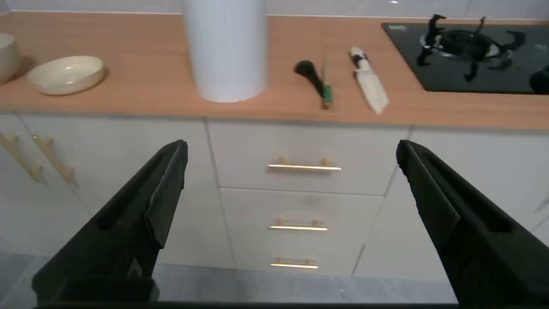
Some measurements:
Compute the norm of the vector from the surface at column 15, row 111 to the drawers near column 256, row 154. Measure in cm. Leave out the unit.
47

Compute the norm of the vector from the surface at column 442, row 84 to the surface at column 94, row 198. Measure in cm. Leave out the unit.
85

Compute the norm of the vector from the surface at column 202, row 37 to the surface at column 481, row 163. Measure in cm. Leave out the unit.
56

Compute the norm of the vector from the surface at column 334, row 230 to the surface at column 23, row 135. Measure in cm. Leave out the unit.
74

Out of the drawers near column 256, row 154 and the surface at column 94, row 198, which is closer in?
drawers near column 256, row 154

Find out if the surface at column 334, row 230 is farther than 140 cm from the camera
no

what depth is the surface at column 15, row 111 at
Measure in cm. Leave out the unit.
53

Looking at this photo, would you say the surface at column 202, row 37 is nearer to the camera than the surface at column 481, row 163?
yes

